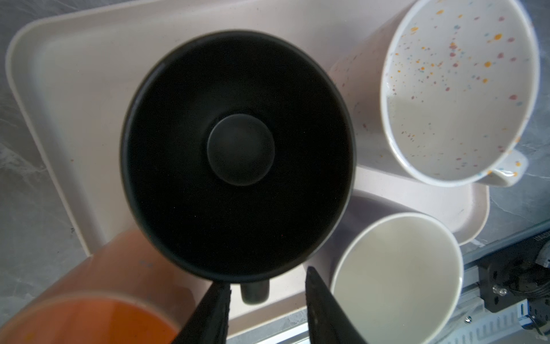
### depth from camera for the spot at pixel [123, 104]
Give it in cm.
15.3

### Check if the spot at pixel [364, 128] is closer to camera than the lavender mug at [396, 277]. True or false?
true

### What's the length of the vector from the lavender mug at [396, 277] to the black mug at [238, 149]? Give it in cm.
15.8

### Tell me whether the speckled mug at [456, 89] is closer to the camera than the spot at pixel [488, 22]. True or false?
false

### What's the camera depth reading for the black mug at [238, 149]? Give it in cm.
16.0

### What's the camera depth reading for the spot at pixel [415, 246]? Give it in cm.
13.9

